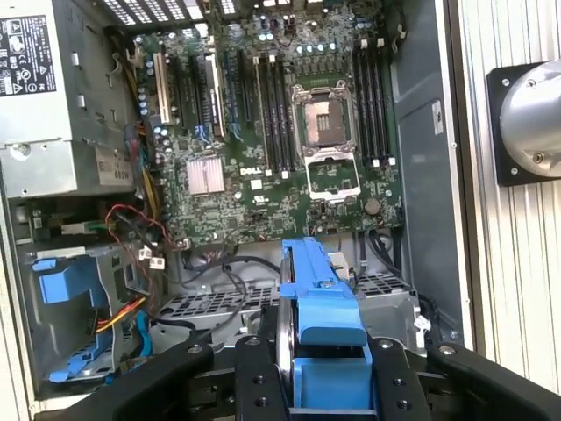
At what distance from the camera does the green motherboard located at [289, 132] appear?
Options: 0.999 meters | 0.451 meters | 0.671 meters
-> 0.451 meters
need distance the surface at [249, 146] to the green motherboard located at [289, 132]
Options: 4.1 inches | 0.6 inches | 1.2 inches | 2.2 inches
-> 2.2 inches
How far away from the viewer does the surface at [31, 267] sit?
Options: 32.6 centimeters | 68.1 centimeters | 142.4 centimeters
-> 32.6 centimeters
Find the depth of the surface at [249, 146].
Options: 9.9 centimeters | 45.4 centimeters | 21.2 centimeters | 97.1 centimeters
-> 45.4 centimeters
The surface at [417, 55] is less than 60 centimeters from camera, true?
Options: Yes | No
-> Yes
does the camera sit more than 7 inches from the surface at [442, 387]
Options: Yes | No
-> No
